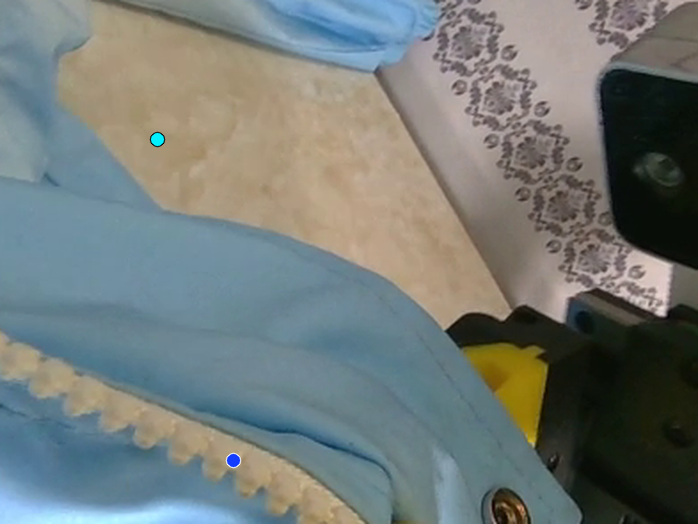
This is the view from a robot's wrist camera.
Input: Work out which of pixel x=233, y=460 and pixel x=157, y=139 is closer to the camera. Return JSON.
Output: {"value": "pixel x=233, y=460"}
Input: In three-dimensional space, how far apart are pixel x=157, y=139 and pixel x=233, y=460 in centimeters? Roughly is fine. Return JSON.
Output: {"value_cm": 33}
